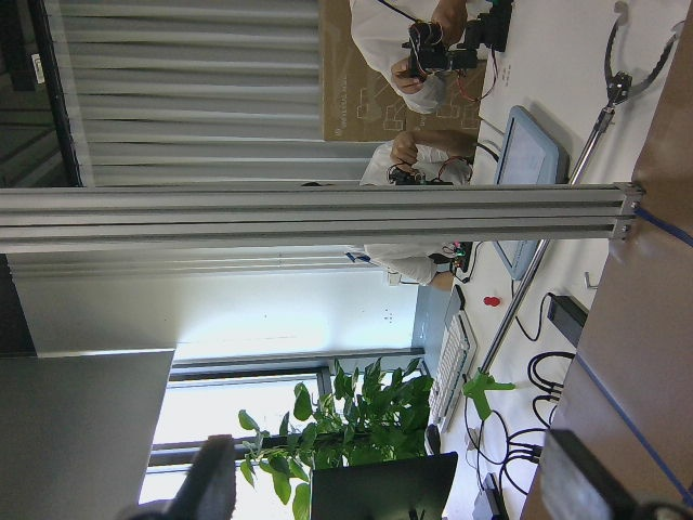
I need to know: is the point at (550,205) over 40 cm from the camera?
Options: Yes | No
Yes
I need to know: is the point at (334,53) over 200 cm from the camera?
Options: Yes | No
Yes
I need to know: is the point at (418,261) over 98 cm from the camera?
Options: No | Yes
Yes
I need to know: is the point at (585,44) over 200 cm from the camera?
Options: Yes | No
No
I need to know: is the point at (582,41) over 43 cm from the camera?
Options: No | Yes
Yes
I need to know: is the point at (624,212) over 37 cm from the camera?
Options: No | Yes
Yes
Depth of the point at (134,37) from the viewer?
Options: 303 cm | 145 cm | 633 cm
303 cm
